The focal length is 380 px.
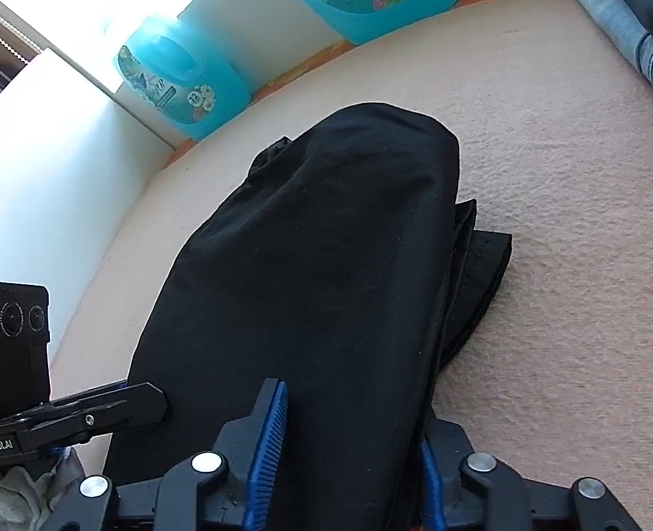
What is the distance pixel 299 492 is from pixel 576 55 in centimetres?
25.2

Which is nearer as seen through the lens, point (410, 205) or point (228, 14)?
point (410, 205)

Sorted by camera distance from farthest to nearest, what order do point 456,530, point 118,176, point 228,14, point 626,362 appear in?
point 118,176, point 228,14, point 626,362, point 456,530

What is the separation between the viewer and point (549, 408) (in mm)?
90

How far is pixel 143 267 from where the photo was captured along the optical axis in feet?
1.285

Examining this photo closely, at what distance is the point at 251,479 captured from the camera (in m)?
0.070

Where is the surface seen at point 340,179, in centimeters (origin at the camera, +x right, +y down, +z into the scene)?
(0.5, -3.0, 13.1)

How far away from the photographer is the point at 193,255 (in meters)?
0.192

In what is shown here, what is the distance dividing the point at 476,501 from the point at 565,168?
5.13 inches

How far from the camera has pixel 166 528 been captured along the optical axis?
0.051m

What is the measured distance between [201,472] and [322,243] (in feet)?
0.273

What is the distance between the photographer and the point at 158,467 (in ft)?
0.471

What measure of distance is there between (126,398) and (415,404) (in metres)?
0.128

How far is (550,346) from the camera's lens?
0.328ft

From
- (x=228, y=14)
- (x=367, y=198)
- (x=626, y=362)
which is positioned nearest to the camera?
(x=626, y=362)

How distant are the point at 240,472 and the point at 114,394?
0.107 metres

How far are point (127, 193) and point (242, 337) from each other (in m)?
0.684

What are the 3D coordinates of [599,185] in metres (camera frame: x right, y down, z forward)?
(0.104, -0.033, 0.116)

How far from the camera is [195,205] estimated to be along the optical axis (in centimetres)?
38.4

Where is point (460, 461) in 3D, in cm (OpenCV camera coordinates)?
(3.0, 4.4, 7.3)

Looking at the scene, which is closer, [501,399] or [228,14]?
[501,399]

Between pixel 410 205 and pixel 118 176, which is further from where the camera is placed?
pixel 118 176

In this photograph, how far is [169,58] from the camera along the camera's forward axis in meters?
0.465
